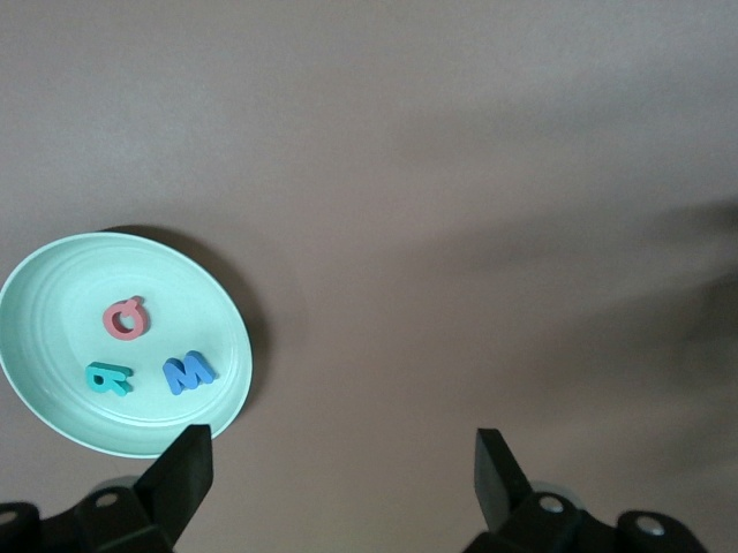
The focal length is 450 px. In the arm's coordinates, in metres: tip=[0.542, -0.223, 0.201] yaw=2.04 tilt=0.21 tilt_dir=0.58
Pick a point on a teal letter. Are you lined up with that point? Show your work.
Teal letter: pixel (110, 377)
Where the gripper would land: (353, 282)
Gap right in the image ≈ -0.207 m
Gap up in the image ≈ -0.076 m
Image right, in the arm's axes = (cos(yaw), sin(yaw)) = (cos(2.04), sin(2.04)) = (-0.452, 0.892)
Image up, in the arm's axes = (-sin(yaw), cos(yaw)) = (-0.892, -0.452)
Move = gap right × image right + gap up × image up = -0.207 × (-0.452, 0.892) + (-0.076) × (-0.892, -0.452) = (0.161, -0.150) m
Goal = tip + move = (0.542, -0.223) + (0.161, -0.150) = (0.703, -0.373) m
Length of the move = √(0.161² + (-0.150)²) = 0.220 m
Lined up (within 0.02 m)? 0.220 ≥ 0.02, so no
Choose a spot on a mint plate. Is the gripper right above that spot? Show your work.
Mint plate: pixel (53, 288)
Where the gripper would land: (353, 282)
Gap right in the image ≈ -0.238 m
Gap up in the image ≈ 0.003 m
Image right, in the arm's axes = (cos(yaw), sin(yaw)) = (cos(2.04), sin(2.04)) = (-0.452, 0.892)
Image up, in the arm's axes = (-sin(yaw), cos(yaw)) = (-0.892, -0.452)
Move = gap right × image right + gap up × image up = -0.238 × (-0.452, 0.892) + 0.003 × (-0.892, -0.452) = (0.105, -0.214) m
Goal = tip + move = (0.542, -0.223) + (0.105, -0.214) = (0.647, -0.437) m
Length of the move = √(0.105² + (-0.214)²) = 0.238 m
Lined up (within 0.02 m)? 0.238 ≥ 0.02, so no
